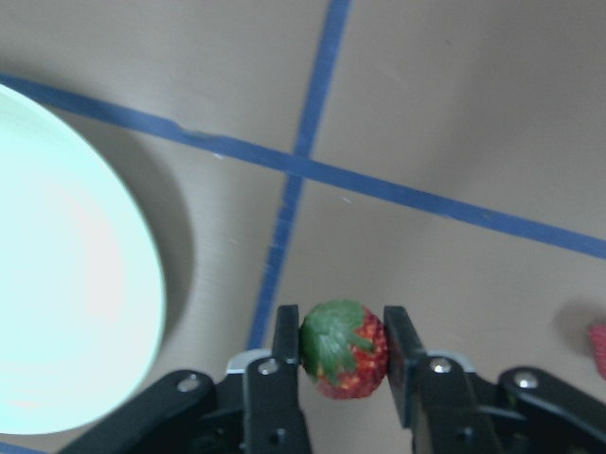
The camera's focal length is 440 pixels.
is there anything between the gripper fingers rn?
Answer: Yes, a strawberry
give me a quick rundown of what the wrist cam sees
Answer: A black two-finger gripper is holding a red strawberry with a green top over a grey-beige surface crossed by blue lines. A pale round dish is partly in view on the left. Part of a small red object shows at the right edge.
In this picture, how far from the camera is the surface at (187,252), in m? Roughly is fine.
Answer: 0.23 m
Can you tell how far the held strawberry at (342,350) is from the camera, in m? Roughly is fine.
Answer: 0.14 m
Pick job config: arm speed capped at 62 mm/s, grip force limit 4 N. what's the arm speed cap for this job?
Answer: 62 mm/s
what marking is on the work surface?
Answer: Crossing blue lines, like a grid
